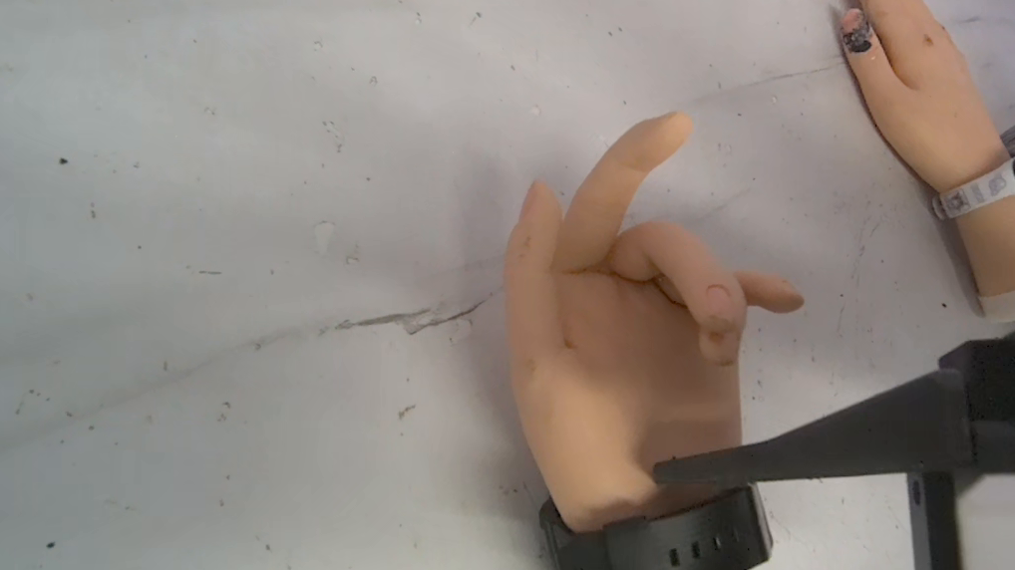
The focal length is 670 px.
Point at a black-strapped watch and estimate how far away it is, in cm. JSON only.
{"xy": [632, 566], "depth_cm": 19.2}
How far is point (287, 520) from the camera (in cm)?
20.1
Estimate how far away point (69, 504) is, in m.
0.176
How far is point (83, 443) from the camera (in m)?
0.180
